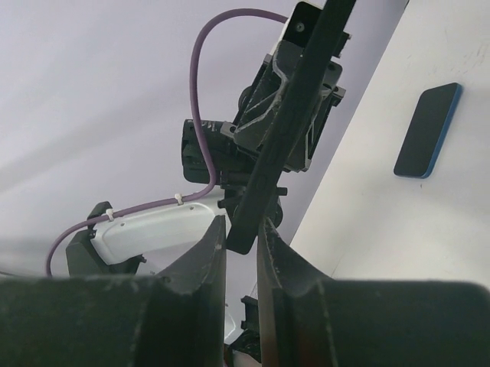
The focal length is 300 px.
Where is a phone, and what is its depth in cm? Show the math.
Location: (438, 102)
Endpoints: (410, 177), (444, 85)
Apparent size = sqrt((444 - 410)^2 + (177 - 85)^2) = 98 px
Actual size ≈ 14.6 cm
Depth = focal length * actual size / apparent size = 300 * 14.6 / 98 = 44.7 cm
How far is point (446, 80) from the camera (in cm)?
45.4
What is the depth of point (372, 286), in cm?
3.3
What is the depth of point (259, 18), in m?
0.673
